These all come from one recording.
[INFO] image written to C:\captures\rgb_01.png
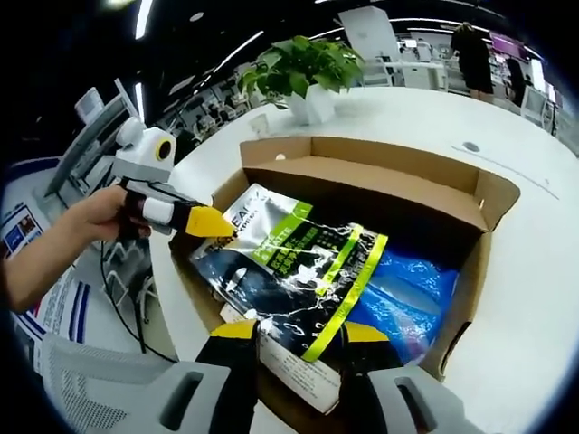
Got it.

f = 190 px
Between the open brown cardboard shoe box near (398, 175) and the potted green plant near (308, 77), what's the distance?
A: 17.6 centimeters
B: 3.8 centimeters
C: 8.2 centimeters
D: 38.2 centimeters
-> D
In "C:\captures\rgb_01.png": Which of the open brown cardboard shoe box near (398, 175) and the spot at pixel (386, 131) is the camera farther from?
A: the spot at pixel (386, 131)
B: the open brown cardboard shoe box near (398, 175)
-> A
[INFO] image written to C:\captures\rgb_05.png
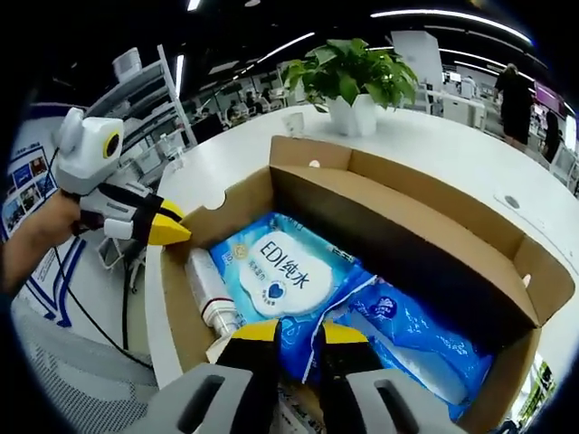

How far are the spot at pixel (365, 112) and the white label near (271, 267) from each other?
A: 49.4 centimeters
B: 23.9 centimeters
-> A
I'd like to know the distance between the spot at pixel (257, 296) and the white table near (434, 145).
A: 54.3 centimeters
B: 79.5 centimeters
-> A
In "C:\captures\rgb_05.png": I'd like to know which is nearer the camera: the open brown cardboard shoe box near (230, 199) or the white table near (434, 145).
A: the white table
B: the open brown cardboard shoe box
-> B
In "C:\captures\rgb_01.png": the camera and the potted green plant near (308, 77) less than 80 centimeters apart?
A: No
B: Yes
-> B
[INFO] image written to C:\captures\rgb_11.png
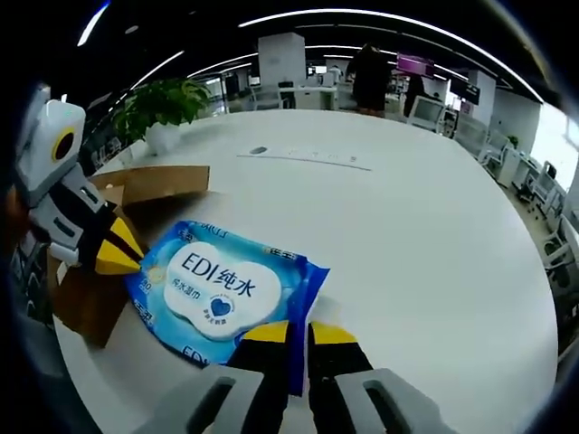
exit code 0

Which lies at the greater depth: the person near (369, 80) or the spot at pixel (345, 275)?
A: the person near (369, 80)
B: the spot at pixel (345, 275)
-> A
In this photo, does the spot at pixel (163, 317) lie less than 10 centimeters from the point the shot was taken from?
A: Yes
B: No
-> B
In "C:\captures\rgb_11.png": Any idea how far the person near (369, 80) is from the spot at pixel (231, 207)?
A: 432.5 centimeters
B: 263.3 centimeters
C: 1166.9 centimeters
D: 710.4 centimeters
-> B
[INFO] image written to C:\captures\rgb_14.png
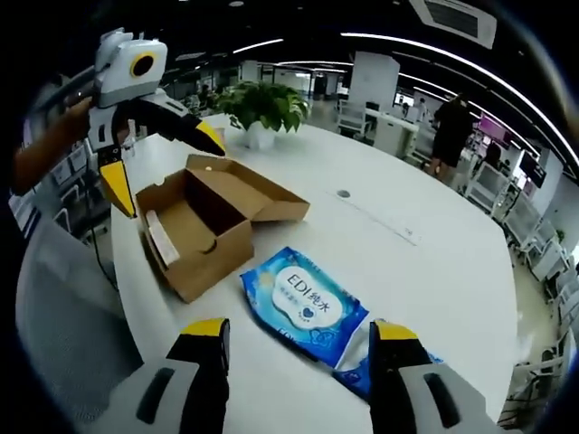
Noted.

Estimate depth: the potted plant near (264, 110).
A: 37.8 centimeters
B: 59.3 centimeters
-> B
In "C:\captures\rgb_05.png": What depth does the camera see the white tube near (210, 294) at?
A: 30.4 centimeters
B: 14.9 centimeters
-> B
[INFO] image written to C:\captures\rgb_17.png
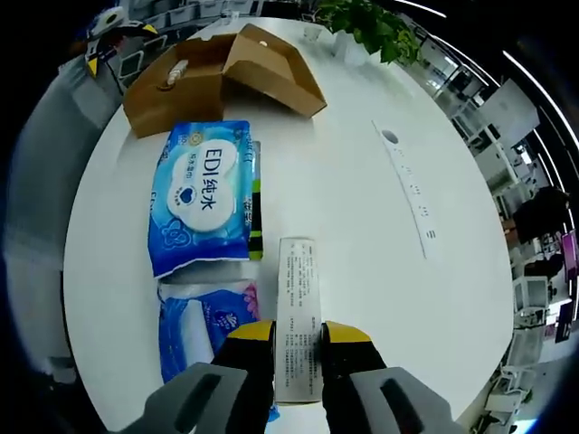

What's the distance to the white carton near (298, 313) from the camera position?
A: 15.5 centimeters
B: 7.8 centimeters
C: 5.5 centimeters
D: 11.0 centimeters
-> D
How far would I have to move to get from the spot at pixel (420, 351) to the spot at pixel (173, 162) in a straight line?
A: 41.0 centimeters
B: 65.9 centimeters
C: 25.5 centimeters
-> A
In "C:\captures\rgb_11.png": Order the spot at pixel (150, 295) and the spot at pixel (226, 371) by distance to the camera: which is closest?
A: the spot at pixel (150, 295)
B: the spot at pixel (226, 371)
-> B
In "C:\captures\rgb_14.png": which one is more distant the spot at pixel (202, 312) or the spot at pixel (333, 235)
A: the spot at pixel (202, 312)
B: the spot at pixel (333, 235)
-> B
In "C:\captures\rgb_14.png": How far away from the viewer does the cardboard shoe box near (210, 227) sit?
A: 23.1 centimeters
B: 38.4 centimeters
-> B
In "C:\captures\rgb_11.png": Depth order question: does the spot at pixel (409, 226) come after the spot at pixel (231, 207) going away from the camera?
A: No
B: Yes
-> A
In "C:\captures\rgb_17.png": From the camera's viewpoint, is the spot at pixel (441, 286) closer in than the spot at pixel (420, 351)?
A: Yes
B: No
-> B
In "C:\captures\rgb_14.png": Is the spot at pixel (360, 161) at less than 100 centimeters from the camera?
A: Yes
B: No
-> A
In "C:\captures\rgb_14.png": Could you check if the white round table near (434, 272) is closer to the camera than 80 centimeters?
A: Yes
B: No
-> A
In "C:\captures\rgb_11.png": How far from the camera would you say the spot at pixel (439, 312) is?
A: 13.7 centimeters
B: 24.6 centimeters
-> A
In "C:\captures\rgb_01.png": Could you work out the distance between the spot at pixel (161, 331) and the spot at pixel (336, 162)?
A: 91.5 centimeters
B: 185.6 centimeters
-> B
